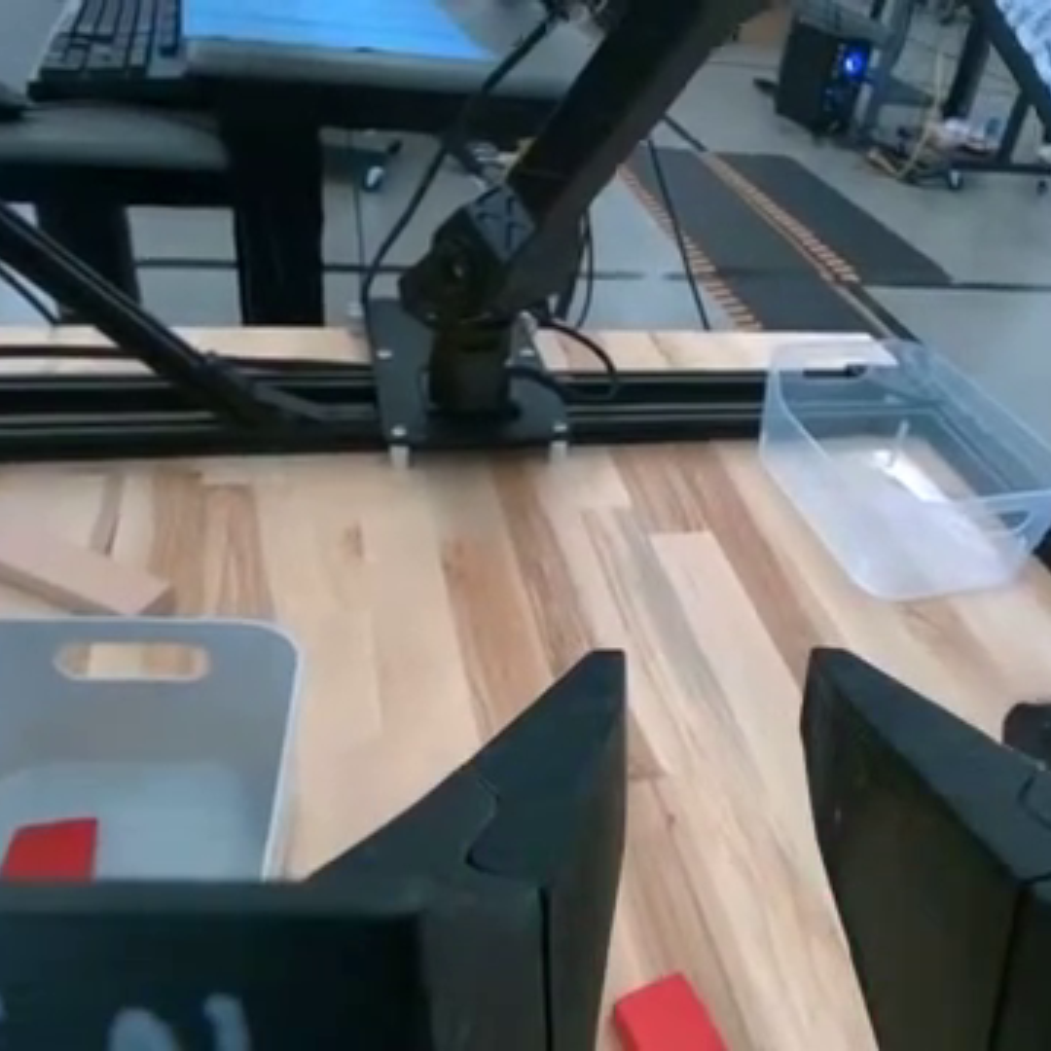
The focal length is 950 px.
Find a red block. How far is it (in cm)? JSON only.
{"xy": [54, 848], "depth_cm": 36.9}
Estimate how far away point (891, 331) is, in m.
3.130
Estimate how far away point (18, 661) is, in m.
0.369
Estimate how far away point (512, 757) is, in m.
0.076
